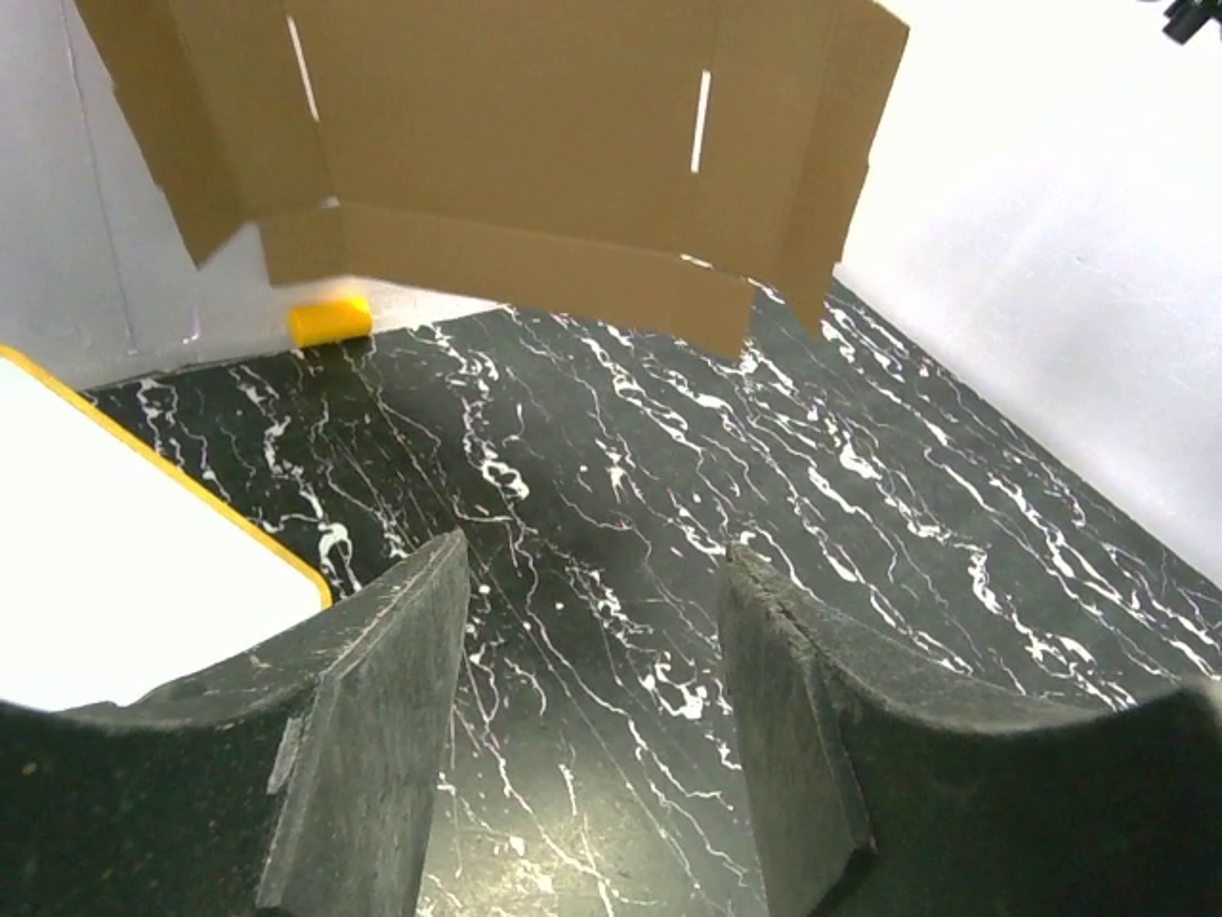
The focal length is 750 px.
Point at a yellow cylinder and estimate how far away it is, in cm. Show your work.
Location: (333, 319)
Endpoints: (289, 329), (369, 313)
Size in pixels = √((369 − 289)² + (329 − 313)²) = 82 px
Physical size ≈ 6.2 cm
Depth = focal length × physical size ÷ size in pixels = 750 × 6.2 ÷ 82 = 56.7 cm
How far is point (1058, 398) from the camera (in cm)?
78.1
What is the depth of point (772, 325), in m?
0.782
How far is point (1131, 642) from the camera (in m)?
0.593
